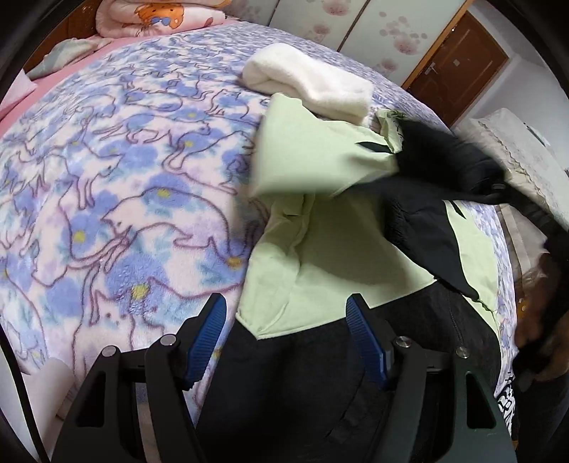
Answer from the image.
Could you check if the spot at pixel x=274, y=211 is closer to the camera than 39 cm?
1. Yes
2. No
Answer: 1. Yes
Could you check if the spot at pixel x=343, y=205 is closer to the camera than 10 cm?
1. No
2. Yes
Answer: 1. No
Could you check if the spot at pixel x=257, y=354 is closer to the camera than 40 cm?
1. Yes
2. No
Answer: 1. Yes
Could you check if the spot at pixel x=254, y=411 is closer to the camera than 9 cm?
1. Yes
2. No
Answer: 2. No
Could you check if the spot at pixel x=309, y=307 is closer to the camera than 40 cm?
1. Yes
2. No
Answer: 1. Yes
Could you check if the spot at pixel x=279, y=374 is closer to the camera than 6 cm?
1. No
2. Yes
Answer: 1. No
